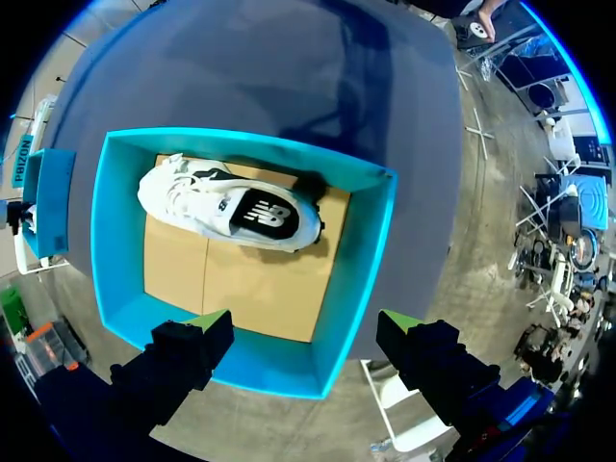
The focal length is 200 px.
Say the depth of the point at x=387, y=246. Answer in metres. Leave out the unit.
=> 0.335
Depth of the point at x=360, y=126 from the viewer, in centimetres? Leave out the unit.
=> 30.5
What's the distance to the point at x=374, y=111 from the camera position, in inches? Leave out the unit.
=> 11.9
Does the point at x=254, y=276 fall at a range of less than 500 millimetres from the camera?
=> Yes.
